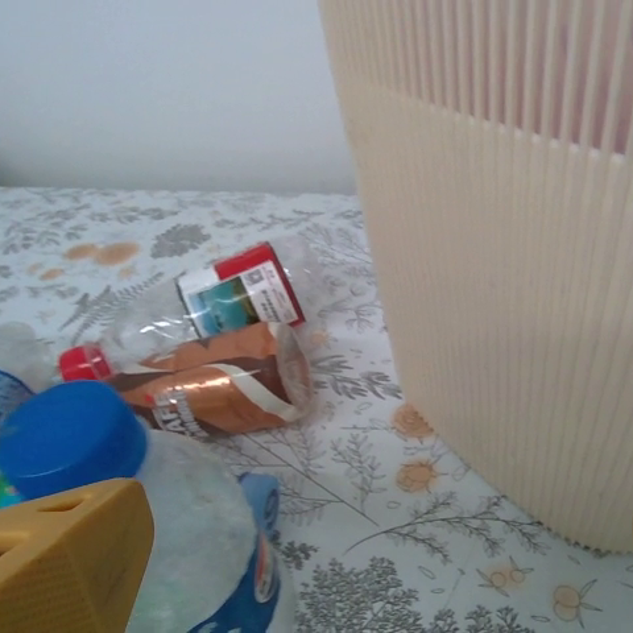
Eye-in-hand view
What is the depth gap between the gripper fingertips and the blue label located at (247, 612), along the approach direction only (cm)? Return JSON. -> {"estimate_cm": 4.3}
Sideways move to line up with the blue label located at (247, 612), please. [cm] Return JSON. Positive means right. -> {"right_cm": -4.9}
